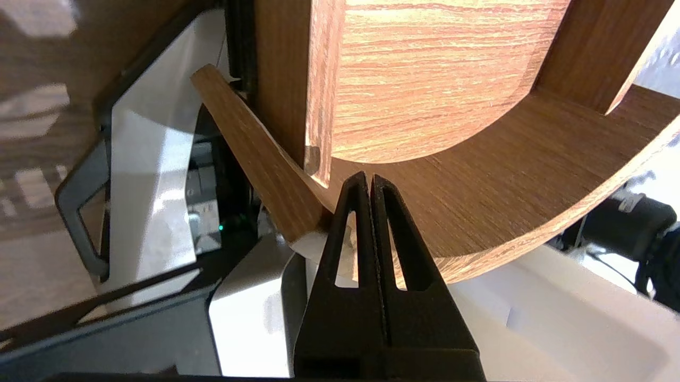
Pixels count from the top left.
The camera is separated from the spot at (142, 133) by 401 mm.
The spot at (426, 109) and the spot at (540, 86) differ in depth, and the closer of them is the spot at (426, 109).
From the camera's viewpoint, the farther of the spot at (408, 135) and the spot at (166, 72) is the spot at (166, 72).
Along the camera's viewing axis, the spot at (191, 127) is 423 mm out.
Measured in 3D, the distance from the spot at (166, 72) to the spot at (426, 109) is 297 mm.
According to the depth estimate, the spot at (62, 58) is 514 mm from the camera.
